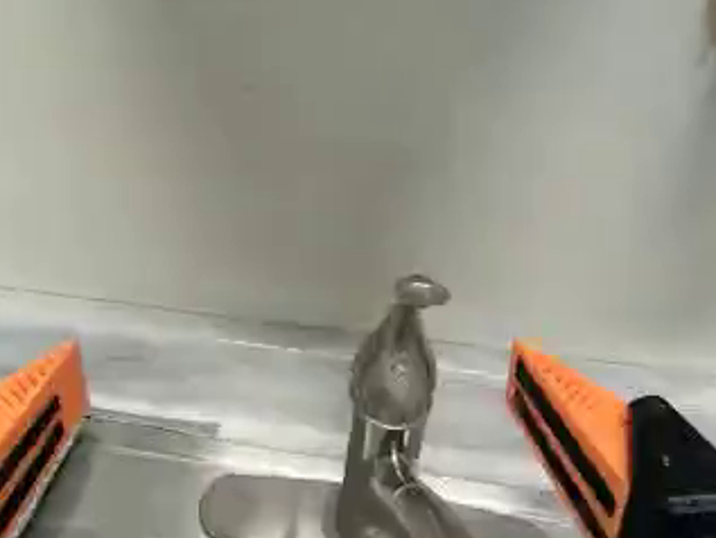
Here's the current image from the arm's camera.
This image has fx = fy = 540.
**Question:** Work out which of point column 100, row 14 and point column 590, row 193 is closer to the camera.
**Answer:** point column 100, row 14

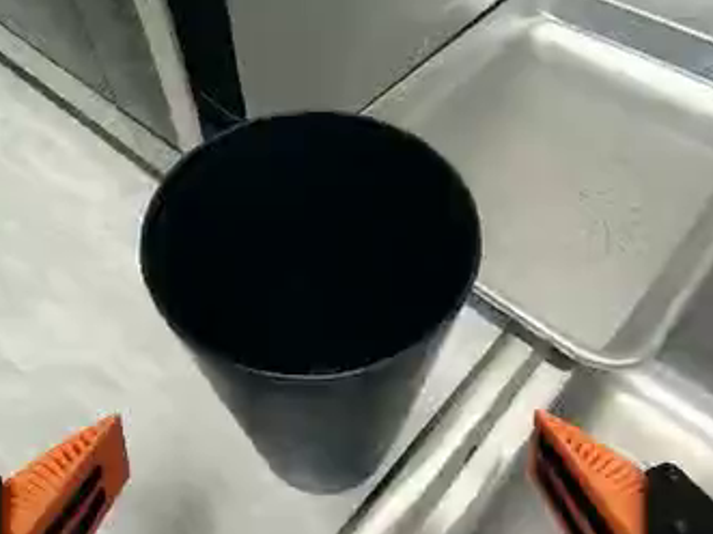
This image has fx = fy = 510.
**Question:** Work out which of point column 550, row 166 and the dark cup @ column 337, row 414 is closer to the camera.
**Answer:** the dark cup @ column 337, row 414

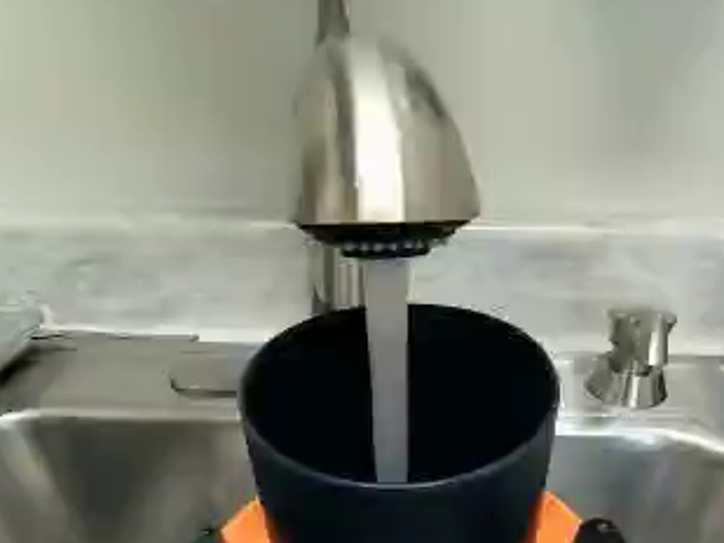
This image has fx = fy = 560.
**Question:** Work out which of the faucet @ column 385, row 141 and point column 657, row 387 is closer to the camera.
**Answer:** the faucet @ column 385, row 141

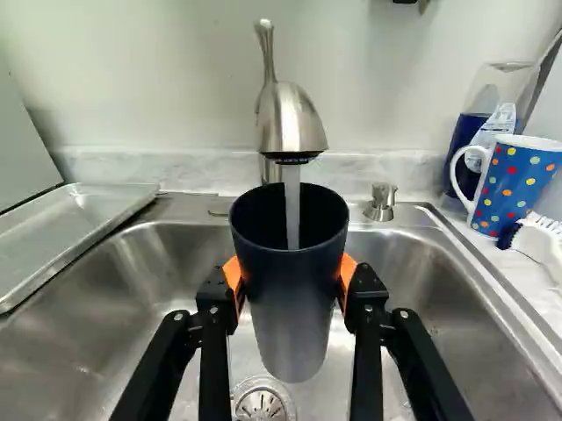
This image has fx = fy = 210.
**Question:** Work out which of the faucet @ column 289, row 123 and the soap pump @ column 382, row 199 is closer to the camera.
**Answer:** the faucet

